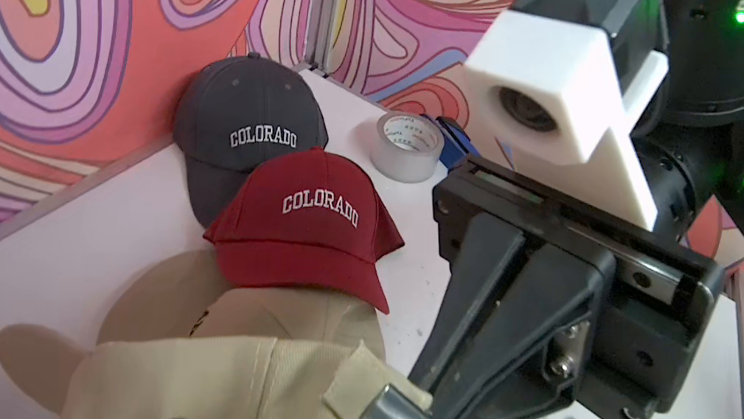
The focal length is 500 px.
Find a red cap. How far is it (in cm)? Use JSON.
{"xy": [303, 229], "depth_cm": 47.1}
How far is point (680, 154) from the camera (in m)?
0.212
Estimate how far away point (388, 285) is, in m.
0.546
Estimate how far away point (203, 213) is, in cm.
55.7
